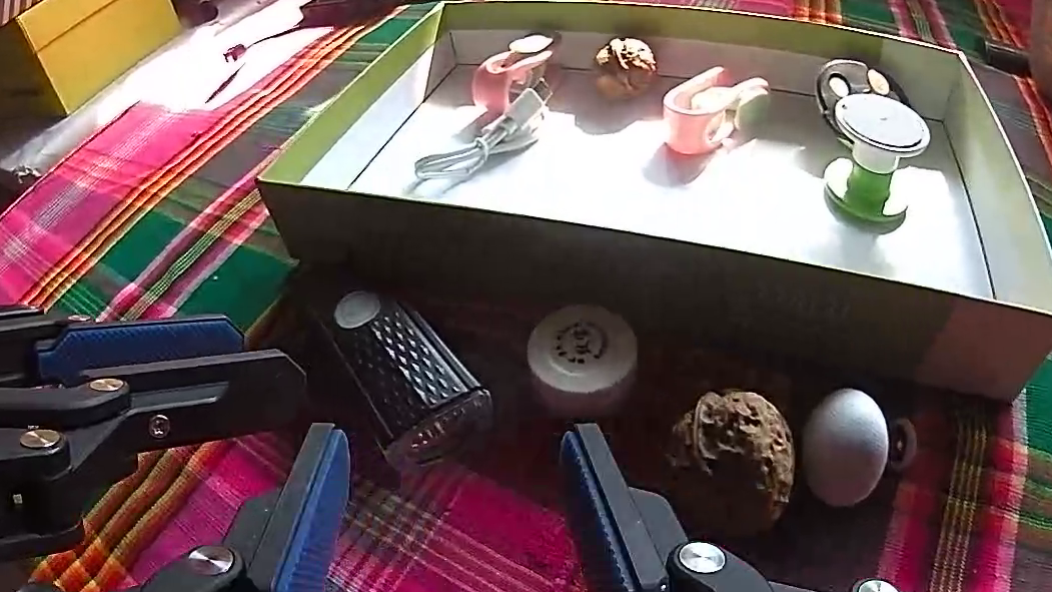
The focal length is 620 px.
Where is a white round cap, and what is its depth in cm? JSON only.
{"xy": [583, 350], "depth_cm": 14.3}
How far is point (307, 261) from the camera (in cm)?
21.0
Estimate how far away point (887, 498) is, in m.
0.114
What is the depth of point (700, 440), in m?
0.115
